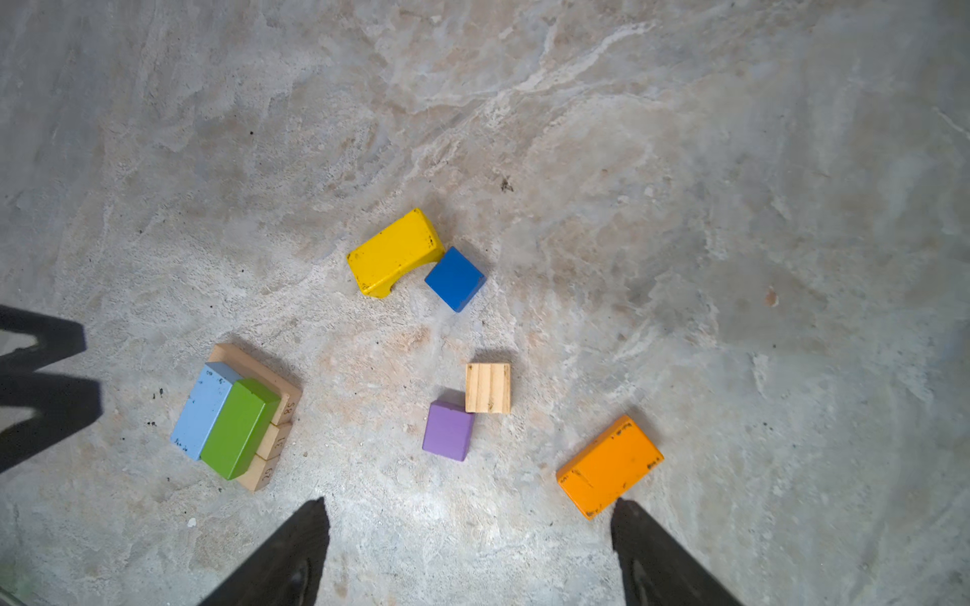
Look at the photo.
**For the yellow arched wooden block located at (392, 251) and the purple wooden cube located at (448, 430), which is closer to the gripper's fingertips?**
the purple wooden cube

**Looking from the gripper camera, is the dark-blue wooden cube located at (455, 279) or the plain wooden cube located at (488, 387) the one closer to the fingertips?**
the plain wooden cube

**As seen in the picture, which way should the gripper move horizontally to close the gap between itself and the green wooden bar located at (238, 427)?**
left

**Which way along the image's horizontal axis does the dark-blue wooden cube located at (455, 279) need to go to meet the light-blue wooden bar located at (203, 412)? Reply with left or right.**
left

